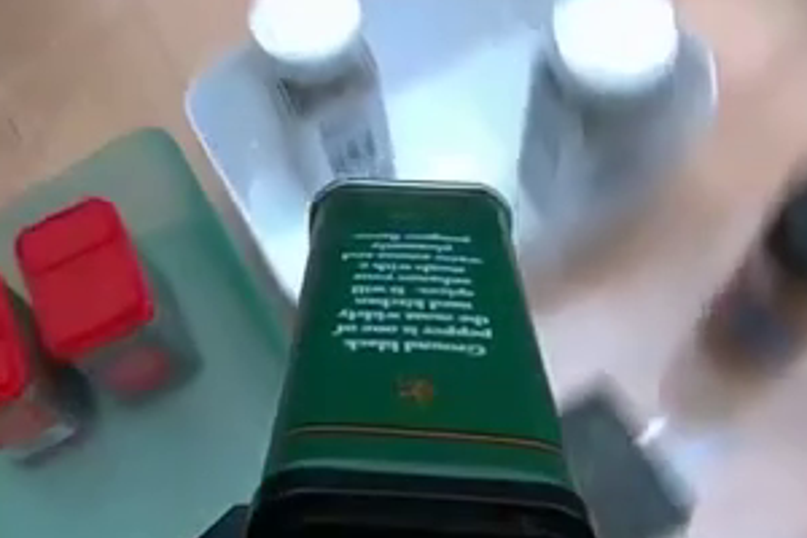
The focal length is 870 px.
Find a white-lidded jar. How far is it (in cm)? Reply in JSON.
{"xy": [308, 9], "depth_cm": 35.0}
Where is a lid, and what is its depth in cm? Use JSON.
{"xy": [79, 262], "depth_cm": 36.8}
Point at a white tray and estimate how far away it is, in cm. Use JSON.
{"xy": [455, 4], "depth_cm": 43.6}
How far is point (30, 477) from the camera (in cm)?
42.9
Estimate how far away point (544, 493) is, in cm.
7.9
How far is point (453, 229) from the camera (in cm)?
12.5
